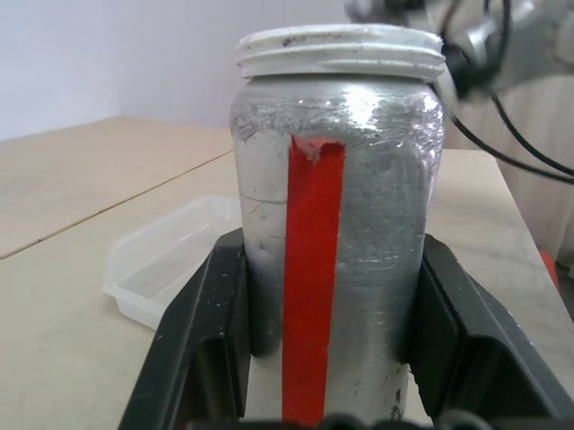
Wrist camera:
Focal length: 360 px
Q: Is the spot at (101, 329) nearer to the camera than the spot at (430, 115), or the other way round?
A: the spot at (430, 115)
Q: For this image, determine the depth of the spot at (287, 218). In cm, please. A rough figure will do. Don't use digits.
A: six centimetres
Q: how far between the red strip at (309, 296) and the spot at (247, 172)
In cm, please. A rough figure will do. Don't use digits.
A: three centimetres
